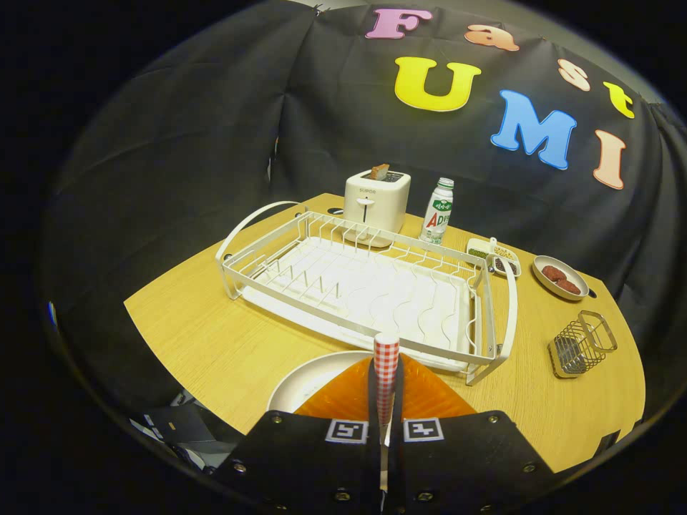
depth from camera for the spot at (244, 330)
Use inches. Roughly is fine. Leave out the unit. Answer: 12
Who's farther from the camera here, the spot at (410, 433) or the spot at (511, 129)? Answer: spot at (511, 129)
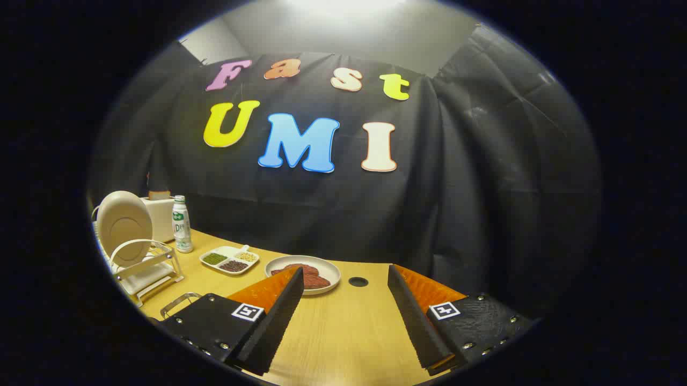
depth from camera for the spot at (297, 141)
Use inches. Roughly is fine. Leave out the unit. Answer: 28
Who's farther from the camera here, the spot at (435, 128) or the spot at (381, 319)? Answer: spot at (435, 128)
